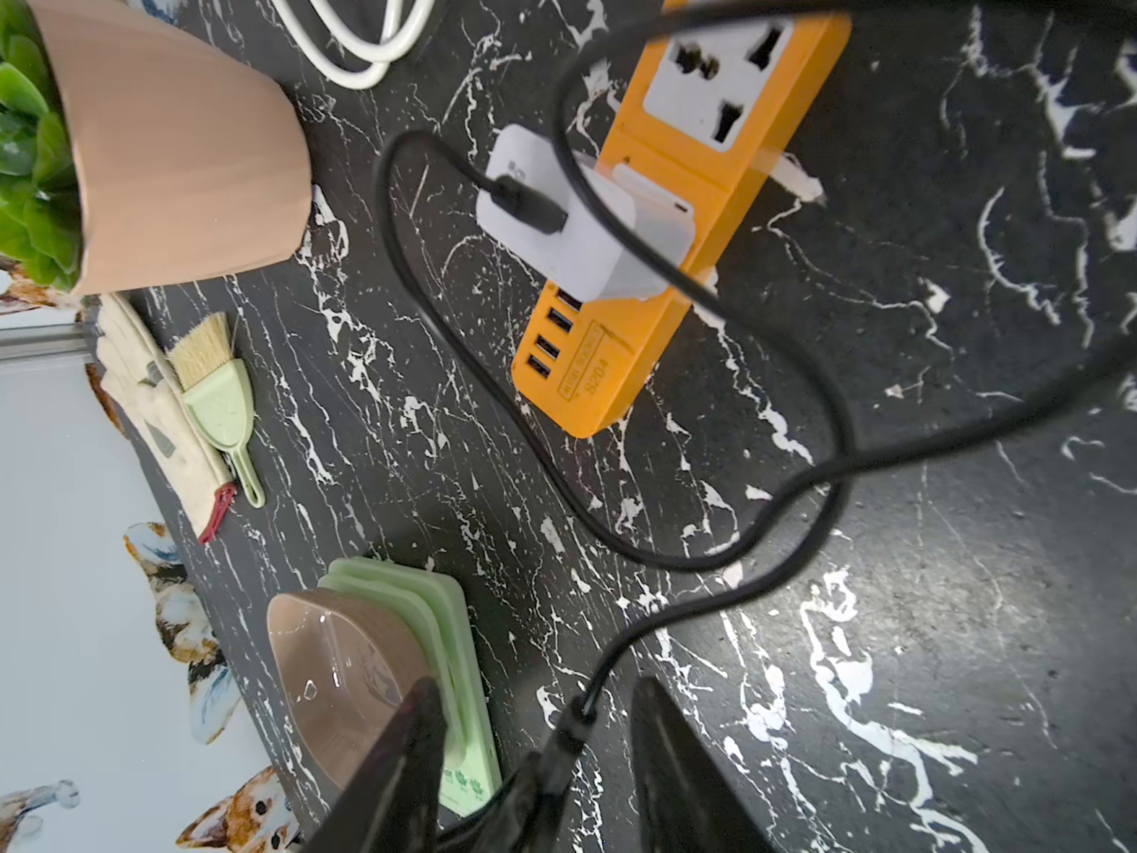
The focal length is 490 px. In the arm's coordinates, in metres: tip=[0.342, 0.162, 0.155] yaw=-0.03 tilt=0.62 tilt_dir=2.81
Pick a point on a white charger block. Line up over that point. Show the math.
White charger block: pixel (582, 258)
Spot straight below the gripper: (729, 469)
Offset right in the image ≈ -0.027 m
Offset up in the image ≈ 0.079 m
Image right, in the arm's axes = (cos(yaw), sin(yaw)) = (cos(-0.03), sin(-0.03)) = (1.000, -0.030)
Image up, in the arm's axes = (-sin(yaw), cos(yaw)) = (0.030, 1.000)
Move = offset right × image right + offset up × image up = -0.027 × (1.000, -0.030) + 0.079 × (0.030, 1.000) = (-0.025, 0.080) m
New position = tip + move = (0.342, 0.162) + (-0.025, 0.080) = (0.317, 0.242) m
Length of the move = √((-0.025)² + 0.080²) = 0.084 m
Lined up before moving (within 0.02 m)? 0.084 ≥ 0.02, so no
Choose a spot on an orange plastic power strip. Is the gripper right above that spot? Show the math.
Orange plastic power strip: pixel (591, 348)
Spot straight below the gripper: (729, 469)
Offset right in the image ≈ -0.051 m
Offset up in the image ≈ 0.047 m
Image right, in the arm's axes = (cos(yaw), sin(yaw)) = (cos(-0.03), sin(-0.03)) = (1.000, -0.030)
Image up, in the arm's axes = (-sin(yaw), cos(yaw)) = (0.030, 1.000)
Move = offset right × image right + offset up × image up = -0.051 × (1.000, -0.030) + 0.047 × (0.030, 1.000) = (-0.050, 0.049) m
New position = tip + move = (0.342, 0.162) + (-0.050, 0.049) = (0.292, 0.211) m
Length of the move = √((-0.050)² + 0.049²) = 0.070 m
Lined up (within 0.02 m)? 0.070 ≥ 0.02, so no
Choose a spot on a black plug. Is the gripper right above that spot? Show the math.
Black plug: pixel (519, 200)
Spot straight below the gripper: (729, 469)
Offset right in the image ≈ -0.042 m
Offset up in the image ≈ 0.093 m
Image right, in the arm's axes = (cos(yaw), sin(yaw)) = (cos(-0.03), sin(-0.03)) = (1.000, -0.030)
Image up, in the arm's axes = (-sin(yaw), cos(yaw)) = (0.030, 1.000)
Move = offset right × image right + offset up × image up = -0.042 × (1.000, -0.030) + 0.093 × (0.030, 1.000) = (-0.039, 0.094) m
New position = tip + move = (0.342, 0.162) + (-0.039, 0.094) = (0.303, 0.256) m
Length of the move = √((-0.039)² + 0.094²) = 0.102 m
Lined up (within 0.02 m)? 0.102 ≥ 0.02, so no
